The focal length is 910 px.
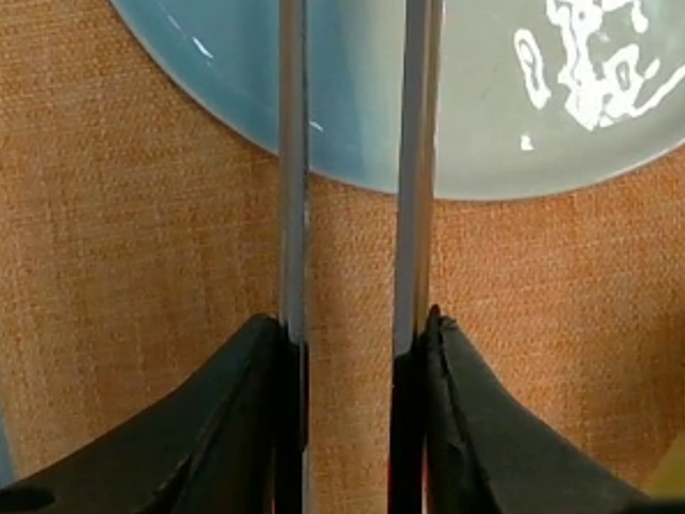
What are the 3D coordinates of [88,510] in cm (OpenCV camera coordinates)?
(-2.0, 2.0, 7.3)

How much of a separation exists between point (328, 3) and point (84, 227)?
0.090 m

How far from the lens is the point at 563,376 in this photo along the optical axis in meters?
0.252

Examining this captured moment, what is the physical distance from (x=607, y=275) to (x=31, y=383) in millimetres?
163

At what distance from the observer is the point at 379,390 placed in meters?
0.257

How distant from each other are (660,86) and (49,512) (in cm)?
19.8

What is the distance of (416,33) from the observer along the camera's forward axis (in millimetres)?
222

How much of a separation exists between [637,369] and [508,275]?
0.046m

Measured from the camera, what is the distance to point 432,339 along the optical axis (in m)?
0.131

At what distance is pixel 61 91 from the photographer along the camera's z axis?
243 mm

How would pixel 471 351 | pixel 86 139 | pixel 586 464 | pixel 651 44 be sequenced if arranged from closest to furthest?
pixel 586 464
pixel 471 351
pixel 651 44
pixel 86 139

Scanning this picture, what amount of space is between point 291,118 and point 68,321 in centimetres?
8.5

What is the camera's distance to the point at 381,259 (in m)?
0.249

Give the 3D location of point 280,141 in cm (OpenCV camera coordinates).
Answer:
(-1.6, -3.0, 23.8)

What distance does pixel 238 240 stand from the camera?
251 millimetres

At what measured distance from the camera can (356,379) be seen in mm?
256

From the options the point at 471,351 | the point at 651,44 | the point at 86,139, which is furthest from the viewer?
the point at 86,139

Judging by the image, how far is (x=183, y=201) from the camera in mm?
249

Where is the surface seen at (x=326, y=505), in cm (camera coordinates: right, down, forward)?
(-0.4, 7.2, 26.3)

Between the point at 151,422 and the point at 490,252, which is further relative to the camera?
the point at 490,252

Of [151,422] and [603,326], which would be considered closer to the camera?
[151,422]

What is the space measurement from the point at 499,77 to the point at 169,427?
159 millimetres

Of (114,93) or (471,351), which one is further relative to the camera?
(114,93)
